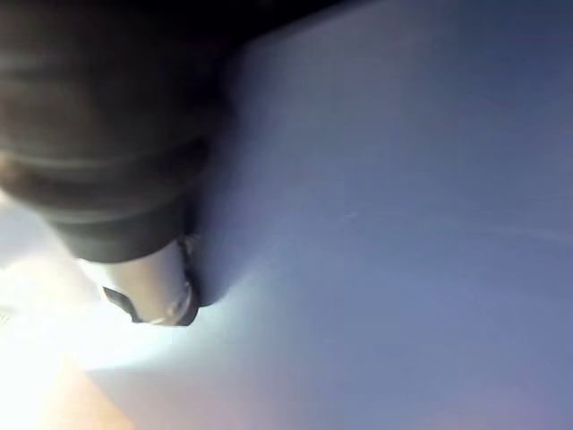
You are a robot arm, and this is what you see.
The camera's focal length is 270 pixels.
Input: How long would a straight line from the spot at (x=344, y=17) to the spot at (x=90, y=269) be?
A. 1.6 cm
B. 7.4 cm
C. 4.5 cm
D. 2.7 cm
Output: B
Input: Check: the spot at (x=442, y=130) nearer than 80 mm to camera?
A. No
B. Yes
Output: B
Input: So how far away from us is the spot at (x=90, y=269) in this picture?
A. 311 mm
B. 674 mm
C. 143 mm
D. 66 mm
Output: D
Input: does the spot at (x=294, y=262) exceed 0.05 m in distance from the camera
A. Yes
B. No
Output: A
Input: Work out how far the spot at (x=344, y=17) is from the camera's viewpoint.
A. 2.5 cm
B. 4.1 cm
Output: B
